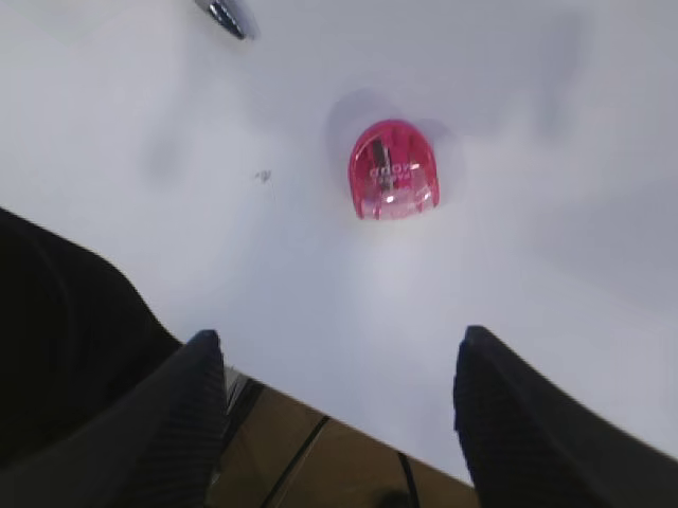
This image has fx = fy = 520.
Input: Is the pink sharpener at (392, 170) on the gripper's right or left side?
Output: right
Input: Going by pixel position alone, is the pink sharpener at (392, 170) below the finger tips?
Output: no
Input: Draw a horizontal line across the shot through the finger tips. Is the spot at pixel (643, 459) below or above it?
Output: below
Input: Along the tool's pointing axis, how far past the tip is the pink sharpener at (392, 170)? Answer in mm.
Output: 104
